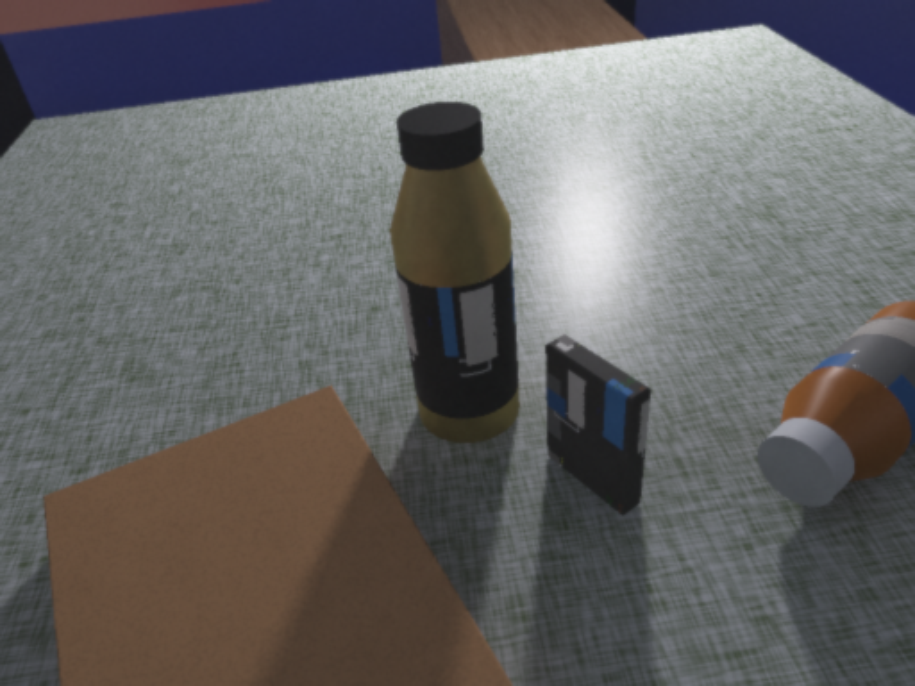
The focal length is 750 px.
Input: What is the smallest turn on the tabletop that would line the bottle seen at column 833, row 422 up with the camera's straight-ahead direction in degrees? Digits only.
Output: 53
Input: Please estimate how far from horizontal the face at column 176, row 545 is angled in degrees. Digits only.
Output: 0
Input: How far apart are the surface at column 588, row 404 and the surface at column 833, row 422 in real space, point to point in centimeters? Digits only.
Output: 8.7
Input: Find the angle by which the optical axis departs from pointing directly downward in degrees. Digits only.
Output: 52
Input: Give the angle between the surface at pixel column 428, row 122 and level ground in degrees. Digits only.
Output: 0
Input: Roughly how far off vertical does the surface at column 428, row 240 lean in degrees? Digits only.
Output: 21
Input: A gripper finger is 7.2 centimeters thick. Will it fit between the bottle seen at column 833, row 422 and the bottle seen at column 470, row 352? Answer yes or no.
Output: yes
